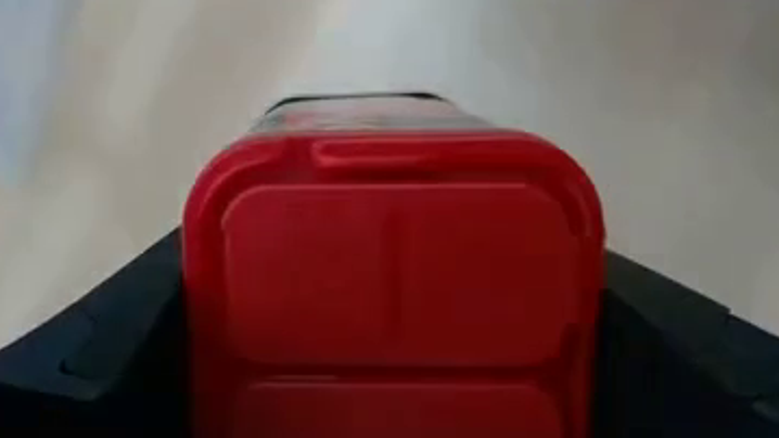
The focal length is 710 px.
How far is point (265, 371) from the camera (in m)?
0.08
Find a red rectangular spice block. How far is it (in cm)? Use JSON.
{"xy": [391, 300], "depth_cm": 7.5}
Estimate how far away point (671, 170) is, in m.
0.25
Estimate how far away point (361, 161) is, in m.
0.07
